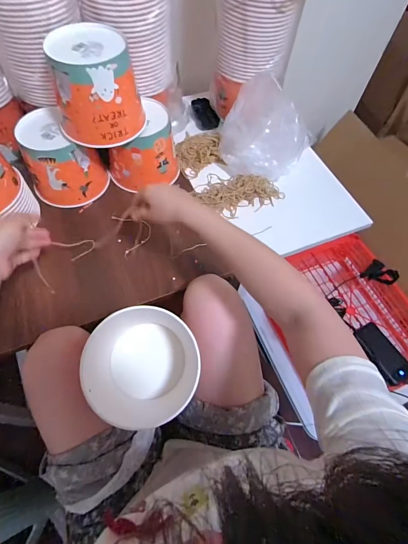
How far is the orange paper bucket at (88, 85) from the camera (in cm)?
54.3
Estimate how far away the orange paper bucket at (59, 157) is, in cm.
64.4
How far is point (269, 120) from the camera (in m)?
0.626
